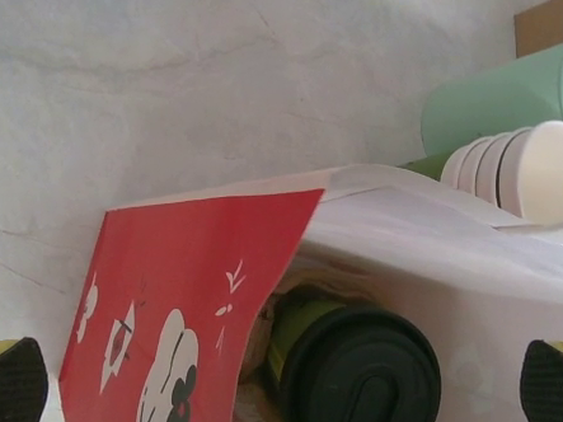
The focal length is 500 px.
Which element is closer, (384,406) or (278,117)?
(384,406)

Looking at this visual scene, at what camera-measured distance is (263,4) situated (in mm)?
387

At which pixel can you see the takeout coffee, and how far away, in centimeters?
(357, 388), 25.4 centimeters

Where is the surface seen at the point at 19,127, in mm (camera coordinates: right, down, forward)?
(-161, -51, 301)

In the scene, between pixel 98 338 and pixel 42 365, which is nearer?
pixel 42 365

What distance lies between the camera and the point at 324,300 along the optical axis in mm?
306

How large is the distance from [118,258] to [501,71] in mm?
335

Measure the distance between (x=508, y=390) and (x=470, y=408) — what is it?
2.7cm

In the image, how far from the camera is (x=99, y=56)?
1.068ft

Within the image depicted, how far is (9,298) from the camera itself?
0.296 meters

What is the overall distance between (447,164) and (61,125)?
25.6 cm

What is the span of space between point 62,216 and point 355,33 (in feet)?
0.928

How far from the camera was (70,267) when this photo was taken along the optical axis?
313 millimetres

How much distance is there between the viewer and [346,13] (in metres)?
0.426

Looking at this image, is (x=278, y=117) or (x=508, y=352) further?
(x=278, y=117)

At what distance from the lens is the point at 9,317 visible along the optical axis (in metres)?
0.296

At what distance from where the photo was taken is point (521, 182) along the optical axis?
0.935 feet

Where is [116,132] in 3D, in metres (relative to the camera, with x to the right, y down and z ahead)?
(-0.110, -0.052, 0.329)
